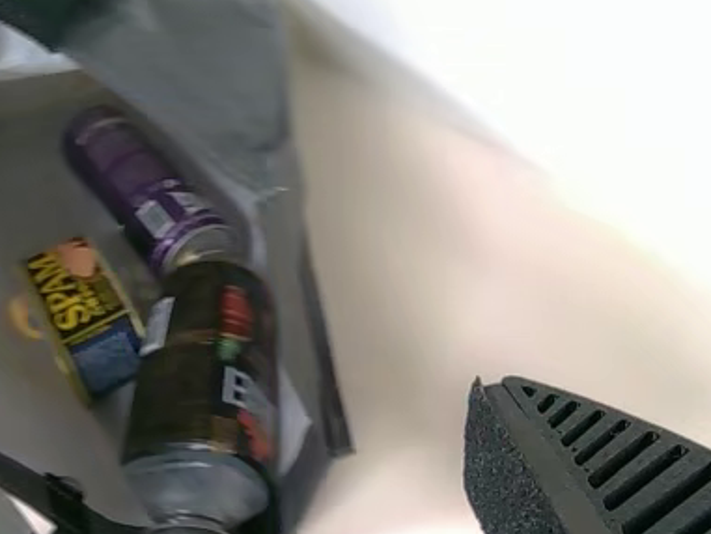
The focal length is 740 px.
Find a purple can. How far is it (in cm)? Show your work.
Location: (174, 226)
Edge pixels: (117, 222), (173, 169)
Size in pixels = sqrt((173 - 117)^2 + (222 - 169)^2) = 77 px
Real size ≈ 4.7 cm
Depth = focal length * real size / size in pixels = 740 * 4.7 / 77 = 45.2 cm
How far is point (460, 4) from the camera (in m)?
0.430
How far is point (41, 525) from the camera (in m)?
0.383
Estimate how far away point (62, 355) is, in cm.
39.3
